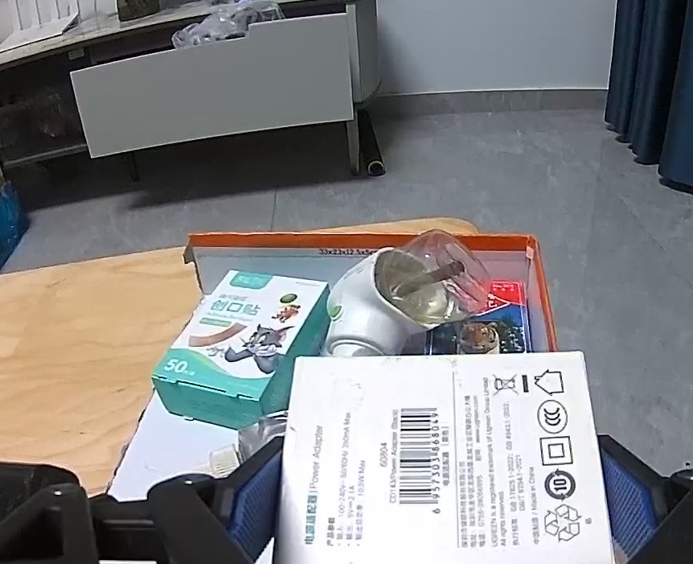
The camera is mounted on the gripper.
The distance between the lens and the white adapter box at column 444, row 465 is 118 mm.
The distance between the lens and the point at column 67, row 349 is 394 mm.
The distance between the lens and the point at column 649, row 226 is 1165 mm.
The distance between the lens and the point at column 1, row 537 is 73 mm.
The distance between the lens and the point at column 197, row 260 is 408 mm.
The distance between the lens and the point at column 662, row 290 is 981 mm.
